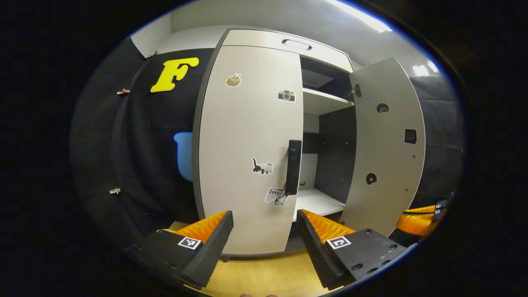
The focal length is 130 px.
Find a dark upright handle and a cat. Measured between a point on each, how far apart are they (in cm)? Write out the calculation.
Dark upright handle: pixel (293, 167), depth ≈ 28.7 cm
Cat: pixel (262, 166), depth ≈ 30.9 cm
Gap across the image ≈ 6.8 cm
Depth gap = 30.9 - 28.7 = 2.2 cm
Distance = √(gap across the image² + depth gap²) = √(6.8² + 2.2²) = 7.1 cm
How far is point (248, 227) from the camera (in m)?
0.32
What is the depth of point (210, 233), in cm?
8.8
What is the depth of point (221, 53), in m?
0.27
